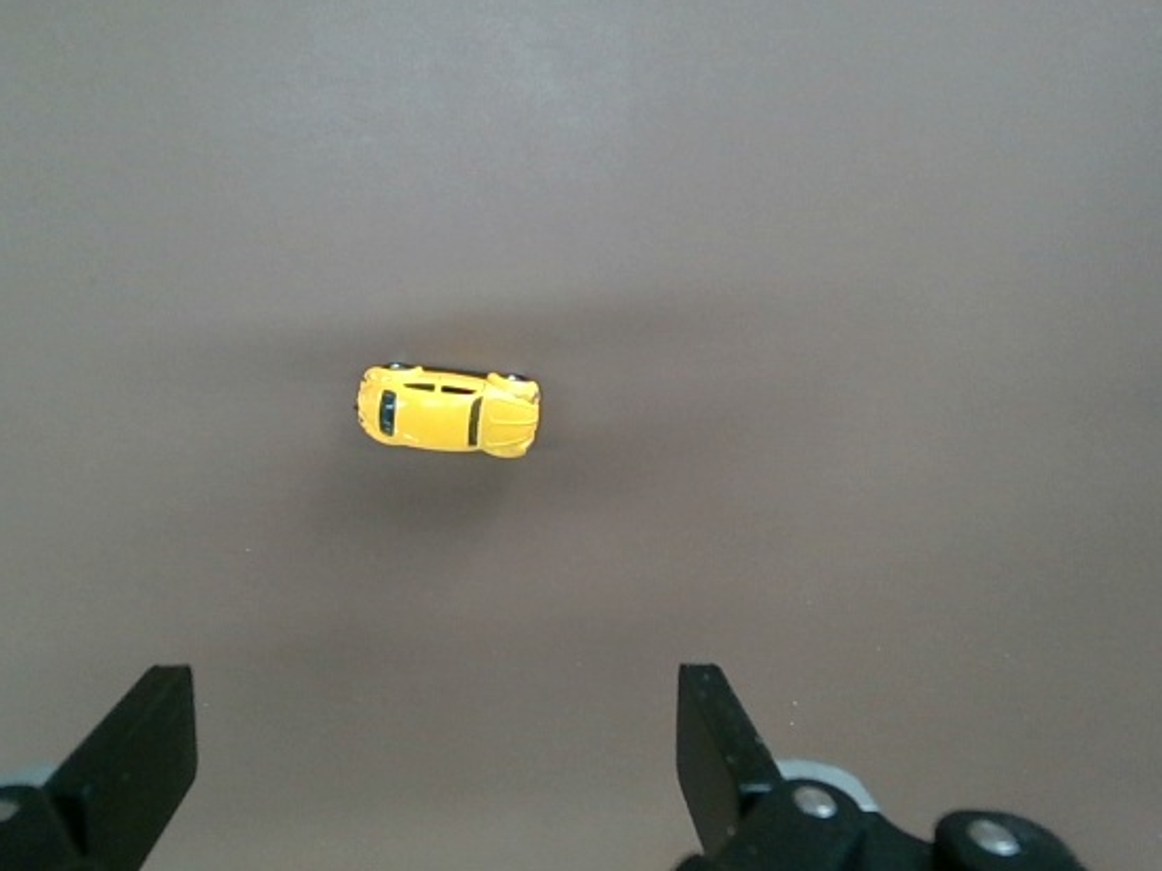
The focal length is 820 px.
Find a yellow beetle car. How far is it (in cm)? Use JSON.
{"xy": [410, 405], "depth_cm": 46.1}
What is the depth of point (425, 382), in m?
0.468
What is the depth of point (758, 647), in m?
0.533
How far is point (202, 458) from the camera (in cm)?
50.2
